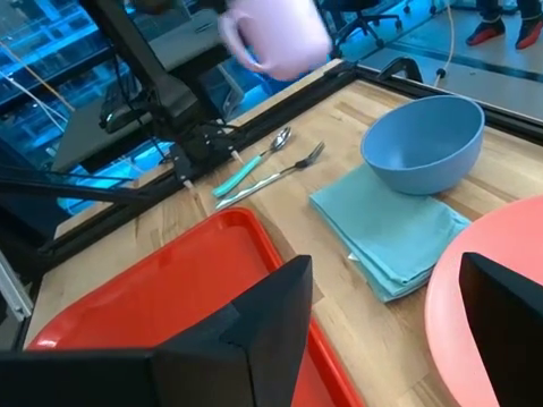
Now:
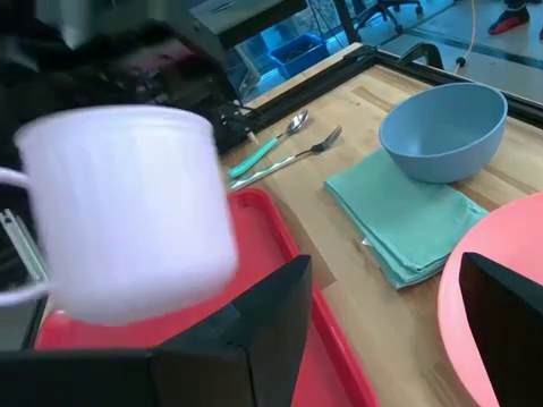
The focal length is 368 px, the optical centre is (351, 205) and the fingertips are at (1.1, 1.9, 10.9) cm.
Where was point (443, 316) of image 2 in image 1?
[431, 329]
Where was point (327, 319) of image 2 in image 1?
[315, 336]
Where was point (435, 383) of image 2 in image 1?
[426, 396]
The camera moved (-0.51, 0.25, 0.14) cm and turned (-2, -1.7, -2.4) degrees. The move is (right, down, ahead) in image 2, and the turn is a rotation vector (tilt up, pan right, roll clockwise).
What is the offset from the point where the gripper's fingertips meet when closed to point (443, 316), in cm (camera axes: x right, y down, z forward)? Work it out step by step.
In image 1: (431, 329)
Lens distortion: small
Without the rotation = (431, 329) rotated by (2, 1.7, 2.4) degrees = (437, 319)
Shift in x = 437 - 443 = -6 px, too small to triangulate
Estimated depth ~ 30.6 cm
Right of the camera ~ 7.8 cm
Down from the camera ~ 9.3 cm
From the fingertips = (right, down, depth) - fingertips = (7.8, 9.3, 30.6) - (1.1, 1.9, 10.9) = (6.7, 7.4, 19.7) cm
Between the fingers? no
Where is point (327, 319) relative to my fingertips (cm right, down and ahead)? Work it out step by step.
In image 1: (315, 336)
Lens distortion: small
Without the rotation = (315, 336) rotated by (2, 1.7, 2.4) degrees = (321, 320)
Shift in x = 321 - 327 = -6 px, too small to triangulate
Estimated depth ~ 34.6 cm
Right of the camera = (x - centre x) * depth / focal length = (327 - 351) * 34.6 / 368 = -2.3 cm
Down from the camera = (y - centre y) * depth / focal length = (319 - 205) * 34.6 / 368 = 10.7 cm
From the fingertips = (right, down, depth) - fingertips = (-2.3, 10.7, 34.6) - (1.1, 1.9, 10.9) = (-3.4, 8.8, 23.7) cm
Between the fingers? no
